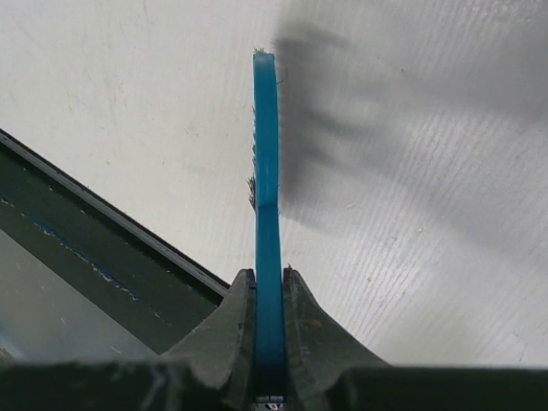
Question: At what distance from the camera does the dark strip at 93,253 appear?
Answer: Roughly 437 mm from the viewpoint.

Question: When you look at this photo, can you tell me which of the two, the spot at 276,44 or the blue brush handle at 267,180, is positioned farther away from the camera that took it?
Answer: The more distant is the spot at 276,44.

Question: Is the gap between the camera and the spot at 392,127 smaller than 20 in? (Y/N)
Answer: Y

